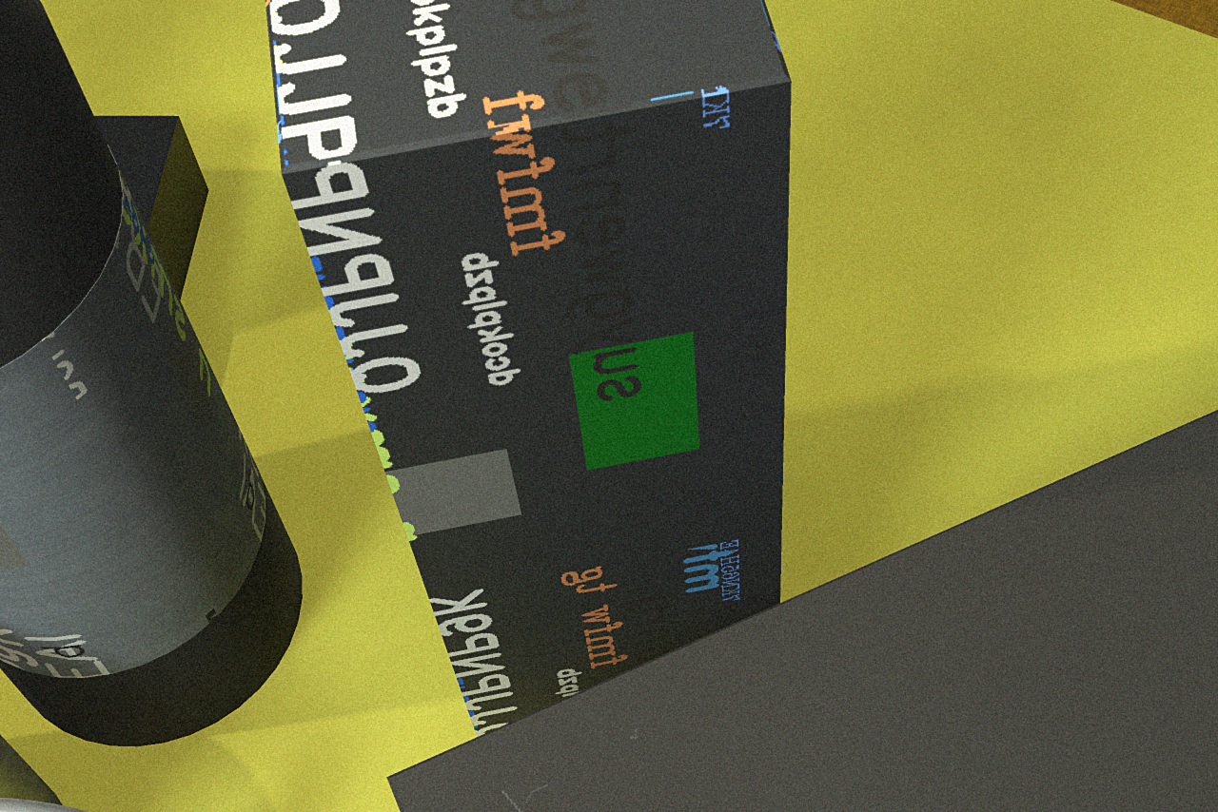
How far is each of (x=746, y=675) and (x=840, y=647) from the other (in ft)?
0.06

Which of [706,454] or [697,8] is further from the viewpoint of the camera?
[706,454]

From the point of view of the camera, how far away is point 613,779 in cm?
32.6

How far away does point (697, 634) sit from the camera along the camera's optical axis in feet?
1.27

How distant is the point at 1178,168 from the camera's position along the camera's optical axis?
0.50m

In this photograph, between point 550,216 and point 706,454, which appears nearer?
point 550,216

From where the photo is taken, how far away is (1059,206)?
1.612 feet

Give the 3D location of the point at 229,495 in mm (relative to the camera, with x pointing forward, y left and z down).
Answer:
(380, 84, 20)

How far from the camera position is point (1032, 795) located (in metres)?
0.32

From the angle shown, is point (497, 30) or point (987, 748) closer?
point (497, 30)

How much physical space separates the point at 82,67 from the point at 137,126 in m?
0.08

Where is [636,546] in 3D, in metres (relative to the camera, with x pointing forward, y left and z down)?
(0.350, -0.006, 0.029)

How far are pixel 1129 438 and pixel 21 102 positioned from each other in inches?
11.49

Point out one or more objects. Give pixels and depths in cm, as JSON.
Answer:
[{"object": "box", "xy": [556, 310], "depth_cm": 28.1}]

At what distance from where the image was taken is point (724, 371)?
304 mm

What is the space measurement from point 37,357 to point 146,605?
8.6 centimetres

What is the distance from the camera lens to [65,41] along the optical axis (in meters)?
0.56

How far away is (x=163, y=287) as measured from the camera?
0.34 m
